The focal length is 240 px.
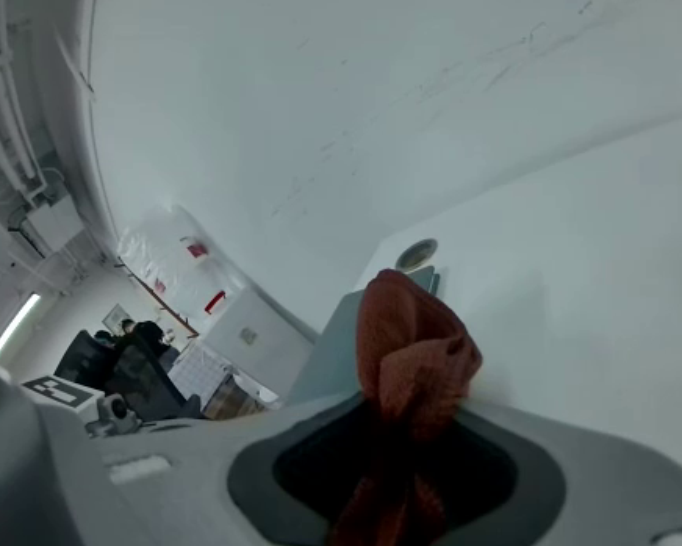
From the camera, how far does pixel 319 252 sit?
2.102ft

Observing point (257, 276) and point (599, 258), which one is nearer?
point (599, 258)

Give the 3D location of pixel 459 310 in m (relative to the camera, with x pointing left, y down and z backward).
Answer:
(-0.099, 0.032, -0.181)

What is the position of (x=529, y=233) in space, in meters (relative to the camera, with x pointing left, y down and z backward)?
(-0.176, -0.039, -0.178)

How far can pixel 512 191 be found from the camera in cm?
25.2

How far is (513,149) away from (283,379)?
3.492 ft

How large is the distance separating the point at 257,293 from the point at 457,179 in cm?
90.4

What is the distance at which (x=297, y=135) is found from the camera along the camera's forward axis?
437 millimetres

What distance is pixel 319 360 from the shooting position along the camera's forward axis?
0.269m

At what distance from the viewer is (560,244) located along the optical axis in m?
0.141

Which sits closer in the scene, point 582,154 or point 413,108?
point 582,154

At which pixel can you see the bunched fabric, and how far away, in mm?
[413,352], 90 mm

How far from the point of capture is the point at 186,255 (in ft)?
2.983

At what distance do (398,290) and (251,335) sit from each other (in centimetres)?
94.6

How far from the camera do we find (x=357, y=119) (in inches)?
14.13

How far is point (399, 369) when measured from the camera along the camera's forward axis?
0.088 m

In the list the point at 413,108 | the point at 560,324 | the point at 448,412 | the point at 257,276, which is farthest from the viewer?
the point at 257,276

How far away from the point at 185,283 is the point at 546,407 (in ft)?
3.550
